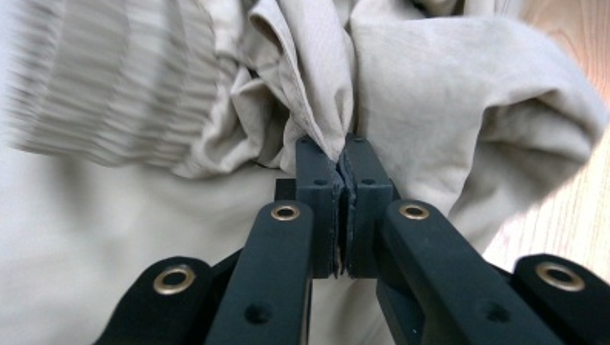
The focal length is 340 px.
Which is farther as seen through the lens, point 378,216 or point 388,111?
point 388,111

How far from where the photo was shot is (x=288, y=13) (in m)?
0.120

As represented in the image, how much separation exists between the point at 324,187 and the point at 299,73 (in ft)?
0.138

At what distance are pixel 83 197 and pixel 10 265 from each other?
37mm

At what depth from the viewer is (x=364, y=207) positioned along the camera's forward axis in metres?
0.090

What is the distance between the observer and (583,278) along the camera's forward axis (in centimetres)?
6.1

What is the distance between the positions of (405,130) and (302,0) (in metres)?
0.058

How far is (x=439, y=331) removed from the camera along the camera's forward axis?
0.182 feet

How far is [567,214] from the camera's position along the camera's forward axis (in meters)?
0.133

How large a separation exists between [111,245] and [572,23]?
10.05 inches

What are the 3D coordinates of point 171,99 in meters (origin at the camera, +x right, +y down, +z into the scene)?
(-0.044, -0.024, 0.109)

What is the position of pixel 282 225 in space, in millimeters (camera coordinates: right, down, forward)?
(-5, 12, 77)

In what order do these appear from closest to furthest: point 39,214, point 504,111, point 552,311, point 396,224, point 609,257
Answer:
point 552,311 < point 396,224 < point 504,111 < point 609,257 < point 39,214

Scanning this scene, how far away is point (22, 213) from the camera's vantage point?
148 mm

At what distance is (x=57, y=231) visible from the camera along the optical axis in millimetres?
148

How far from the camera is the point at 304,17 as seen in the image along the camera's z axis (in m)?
0.116

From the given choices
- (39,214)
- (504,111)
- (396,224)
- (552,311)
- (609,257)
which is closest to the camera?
(552,311)

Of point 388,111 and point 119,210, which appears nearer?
point 388,111

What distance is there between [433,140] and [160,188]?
0.373ft

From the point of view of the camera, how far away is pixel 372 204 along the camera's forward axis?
9.0cm

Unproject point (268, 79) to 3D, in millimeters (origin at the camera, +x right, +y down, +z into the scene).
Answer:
(-13, -33, 117)

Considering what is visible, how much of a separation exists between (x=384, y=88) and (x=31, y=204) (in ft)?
0.527

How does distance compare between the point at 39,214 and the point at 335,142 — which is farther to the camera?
the point at 39,214
